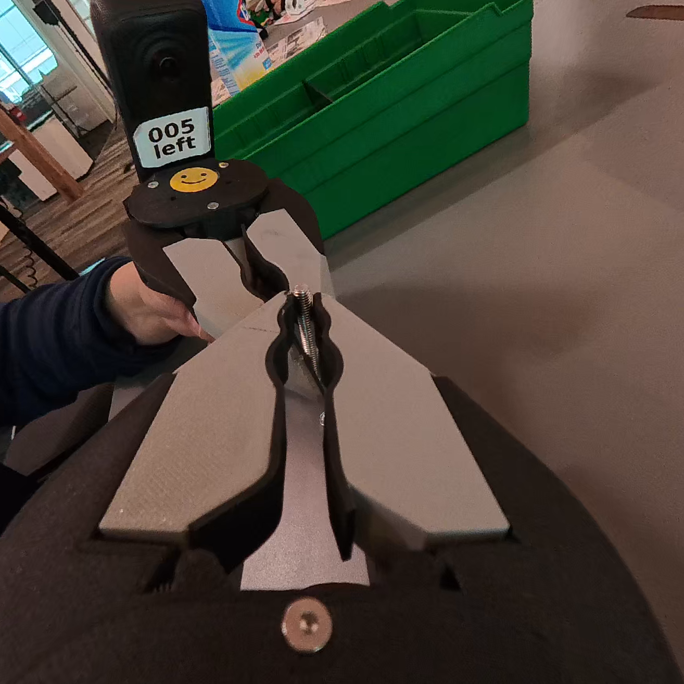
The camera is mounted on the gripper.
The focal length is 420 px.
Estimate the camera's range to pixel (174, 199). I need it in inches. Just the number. 8.1
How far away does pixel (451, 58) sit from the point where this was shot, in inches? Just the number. 12.0
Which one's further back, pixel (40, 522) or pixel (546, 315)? pixel (546, 315)
